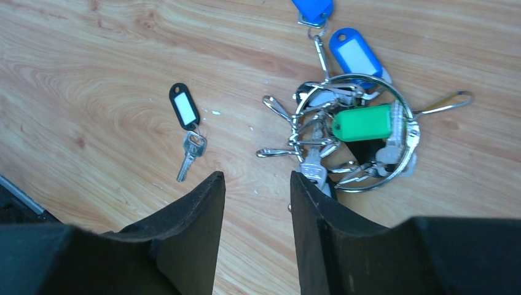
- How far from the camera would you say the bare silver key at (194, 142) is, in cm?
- 24.7 cm
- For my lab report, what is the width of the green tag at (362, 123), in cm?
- 2.2 cm
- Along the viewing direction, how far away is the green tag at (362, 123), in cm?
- 17.9 cm
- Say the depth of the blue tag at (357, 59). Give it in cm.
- 18.1 cm
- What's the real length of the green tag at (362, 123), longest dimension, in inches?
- 1.5 in
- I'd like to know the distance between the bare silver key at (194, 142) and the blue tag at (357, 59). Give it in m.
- 0.155 m
